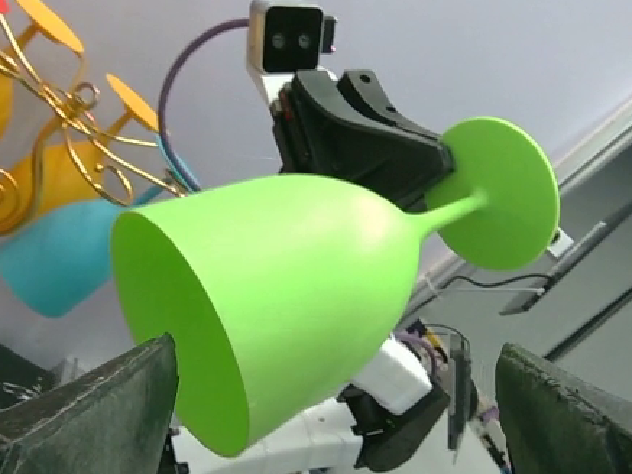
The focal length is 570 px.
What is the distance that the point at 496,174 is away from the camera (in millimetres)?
271

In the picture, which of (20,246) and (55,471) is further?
(20,246)

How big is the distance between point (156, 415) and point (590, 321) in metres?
3.08

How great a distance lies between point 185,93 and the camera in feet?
2.19

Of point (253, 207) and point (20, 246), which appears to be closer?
point (253, 207)

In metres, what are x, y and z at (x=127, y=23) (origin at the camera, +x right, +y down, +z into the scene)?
(-0.197, -0.224, 0.621)

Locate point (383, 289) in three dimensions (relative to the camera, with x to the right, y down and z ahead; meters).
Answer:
(0.025, 0.019, 0.203)

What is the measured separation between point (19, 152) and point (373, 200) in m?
0.56

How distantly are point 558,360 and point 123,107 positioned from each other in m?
2.73

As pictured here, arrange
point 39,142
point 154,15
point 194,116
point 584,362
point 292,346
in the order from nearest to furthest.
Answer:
1. point 292,346
2. point 39,142
3. point 154,15
4. point 194,116
5. point 584,362

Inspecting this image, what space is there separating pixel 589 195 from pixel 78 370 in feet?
10.78

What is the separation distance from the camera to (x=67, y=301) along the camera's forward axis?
1.571 feet

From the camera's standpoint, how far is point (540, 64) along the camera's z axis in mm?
774

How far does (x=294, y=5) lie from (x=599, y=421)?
33.5 centimetres

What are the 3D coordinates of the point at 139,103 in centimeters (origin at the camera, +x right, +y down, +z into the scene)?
(-16.8, -12.7, 55.9)

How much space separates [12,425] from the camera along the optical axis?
0.281 ft

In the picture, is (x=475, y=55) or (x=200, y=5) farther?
(x=475, y=55)

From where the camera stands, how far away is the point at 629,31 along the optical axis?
790 millimetres

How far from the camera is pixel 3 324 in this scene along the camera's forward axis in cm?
71.1

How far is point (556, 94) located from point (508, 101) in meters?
0.08

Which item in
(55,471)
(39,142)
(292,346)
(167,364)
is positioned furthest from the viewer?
(39,142)

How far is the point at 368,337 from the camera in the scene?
0.20m

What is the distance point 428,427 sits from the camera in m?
0.59
